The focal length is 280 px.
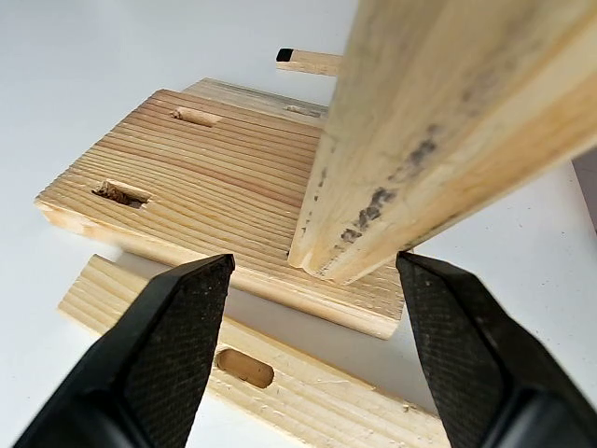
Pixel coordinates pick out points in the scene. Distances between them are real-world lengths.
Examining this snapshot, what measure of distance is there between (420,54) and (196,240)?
0.148 m

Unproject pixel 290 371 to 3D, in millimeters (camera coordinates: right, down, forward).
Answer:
(-8, 64, 139)

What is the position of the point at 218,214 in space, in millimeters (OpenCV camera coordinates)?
(-57, -18, 182)

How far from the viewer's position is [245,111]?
0.244 metres

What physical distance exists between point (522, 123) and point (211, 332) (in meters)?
0.093

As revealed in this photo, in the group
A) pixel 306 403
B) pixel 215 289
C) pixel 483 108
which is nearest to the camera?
pixel 483 108

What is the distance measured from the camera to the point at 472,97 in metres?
0.062

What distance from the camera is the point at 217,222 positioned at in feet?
0.585

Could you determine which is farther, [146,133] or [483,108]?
[146,133]

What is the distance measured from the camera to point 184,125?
0.226m

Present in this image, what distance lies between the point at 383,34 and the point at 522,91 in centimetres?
3.2

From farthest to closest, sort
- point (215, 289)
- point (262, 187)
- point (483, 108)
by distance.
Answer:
point (262, 187) > point (215, 289) > point (483, 108)

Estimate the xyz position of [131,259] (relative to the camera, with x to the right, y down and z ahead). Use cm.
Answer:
(-11.9, 1.2, 19.3)

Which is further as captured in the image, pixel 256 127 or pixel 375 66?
pixel 256 127

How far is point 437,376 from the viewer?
0.072m

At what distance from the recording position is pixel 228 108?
0.243 metres

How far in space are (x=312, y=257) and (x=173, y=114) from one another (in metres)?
0.184

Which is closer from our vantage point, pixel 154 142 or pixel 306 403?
pixel 306 403

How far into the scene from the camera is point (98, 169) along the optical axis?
0.198 m

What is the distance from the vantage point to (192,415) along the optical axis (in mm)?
72

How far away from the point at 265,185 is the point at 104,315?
12.2 cm

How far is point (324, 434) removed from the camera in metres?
0.128

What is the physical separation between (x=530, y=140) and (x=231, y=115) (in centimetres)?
22.5
